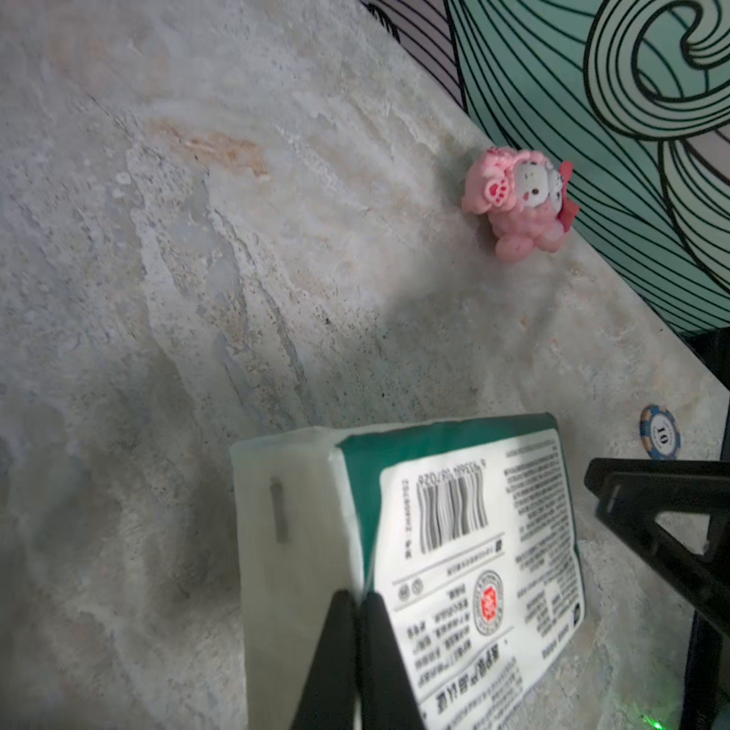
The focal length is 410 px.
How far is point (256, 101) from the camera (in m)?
0.221
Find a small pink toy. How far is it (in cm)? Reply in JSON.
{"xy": [516, 188], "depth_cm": 24.0}
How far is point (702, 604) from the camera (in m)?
0.118
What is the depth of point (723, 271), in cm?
35.0
